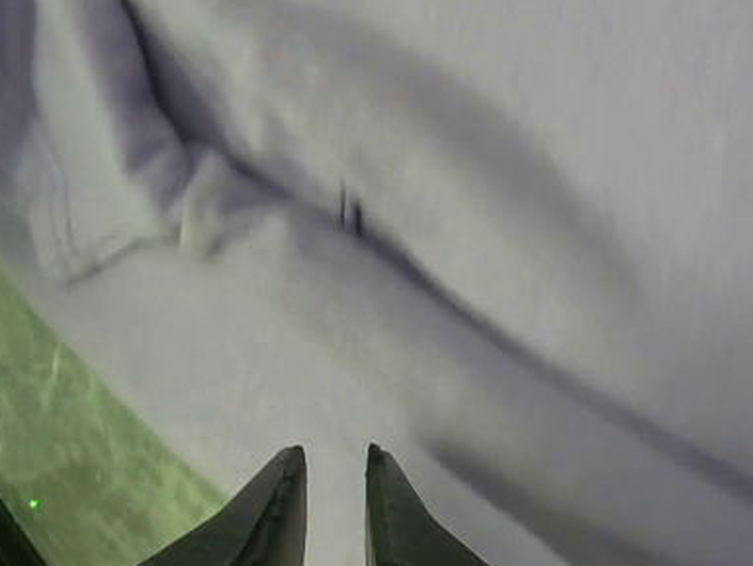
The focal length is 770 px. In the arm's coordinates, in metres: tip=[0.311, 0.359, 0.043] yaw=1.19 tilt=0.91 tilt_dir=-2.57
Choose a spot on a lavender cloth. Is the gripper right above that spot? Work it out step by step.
Lavender cloth: pixel (652, 147)
Where the gripper would land: (405, 432)
Offset right in the image ≈ 0.044 m
Offset up in the image ≈ 0.062 m
Image right, in the arm's axes = (cos(yaw), sin(yaw)) = (cos(1.19), sin(1.19)) = (0.372, 0.928)
Image up, in the arm's axes = (-sin(yaw), cos(yaw)) = (-0.928, 0.372)
Move = offset right · image right + offset up · image up = 0.044 · (0.372, 0.928) + 0.062 · (-0.928, 0.372) = (-0.041, 0.064) m
Goal = tip + move = (0.311, 0.359) + (-0.041, 0.064) = (0.270, 0.423) m
Distance to move = √((-0.041)² + 0.064²) = 0.076 m
Lined up (within 0.02 m)? 0.076 ≥ 0.02, so no
